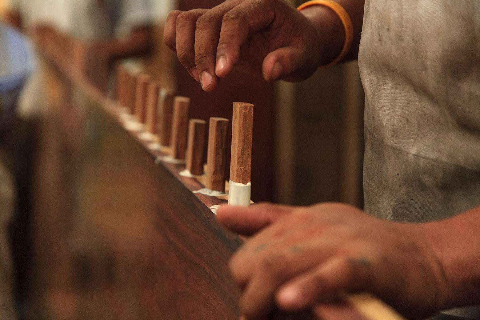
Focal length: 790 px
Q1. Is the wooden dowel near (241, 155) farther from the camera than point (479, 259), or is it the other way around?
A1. The wooden dowel near (241, 155)

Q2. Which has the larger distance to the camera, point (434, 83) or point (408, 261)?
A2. Point (434, 83)

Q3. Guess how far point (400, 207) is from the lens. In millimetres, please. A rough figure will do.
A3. Around 592 millimetres

